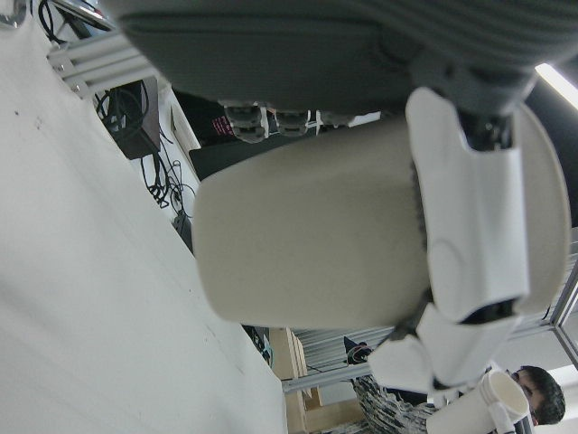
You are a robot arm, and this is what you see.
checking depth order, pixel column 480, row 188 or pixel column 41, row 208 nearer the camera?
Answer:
pixel column 480, row 188
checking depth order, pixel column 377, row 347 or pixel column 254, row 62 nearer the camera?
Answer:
pixel column 254, row 62
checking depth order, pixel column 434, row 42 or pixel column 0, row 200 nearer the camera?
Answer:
pixel column 434, row 42
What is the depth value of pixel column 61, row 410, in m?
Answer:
0.395 m
